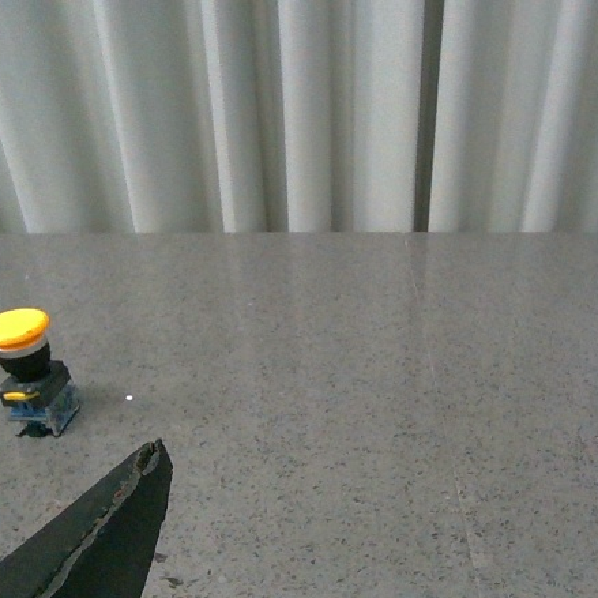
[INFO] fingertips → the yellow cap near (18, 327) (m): 0.286
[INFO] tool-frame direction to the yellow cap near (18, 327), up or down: down
